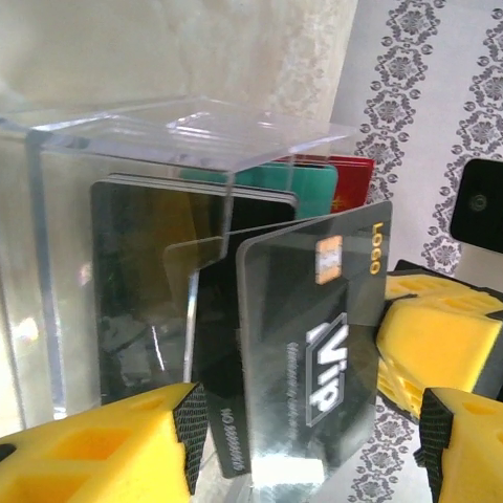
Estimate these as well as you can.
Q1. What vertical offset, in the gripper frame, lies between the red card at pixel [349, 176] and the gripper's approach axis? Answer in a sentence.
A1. The TCP, moving up or down in the tool frame to center on the red card at pixel [349, 176], needs to go 2.5 centimetres up.

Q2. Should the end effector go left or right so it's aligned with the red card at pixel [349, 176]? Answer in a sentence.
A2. Relative to the end effector, the red card at pixel [349, 176] falls on the right.

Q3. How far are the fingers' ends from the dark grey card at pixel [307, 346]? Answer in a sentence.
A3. The dark grey card at pixel [307, 346] sits 1.5 centimetres from the gripper's fingertips.

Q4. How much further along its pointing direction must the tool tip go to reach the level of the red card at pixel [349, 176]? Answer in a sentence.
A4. Only counting the approach direction, the red card at pixel [349, 176] is forward of the fingertip plane by 10.1 centimetres.

